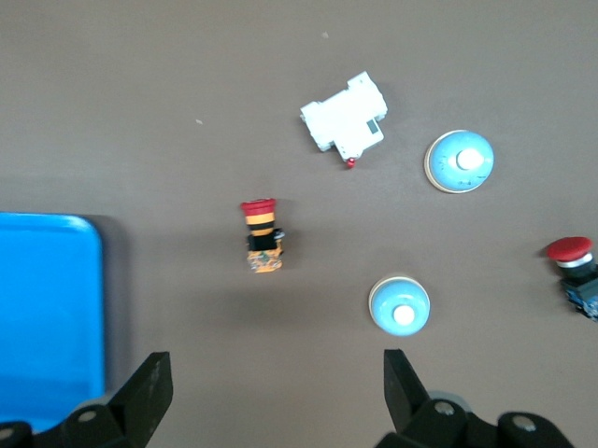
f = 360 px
how much further does the gripper need to advance to be level with the red-capped push button at pixel [574, 247]
Report lengths in cm. Tell me briefly.
About 18.1 cm, forward only.
vertical offset, wrist-cam image, gripper line to the red-capped push button at pixel [574, 247]
Report lengths in cm. Tell me briefly.
A correction of 1.7 cm up.
How far laterally do the gripper fingers have to travel to be aligned with the red-capped push button at pixel [574, 247] (cm)? Tell me briefly.
27.5 cm right or so.
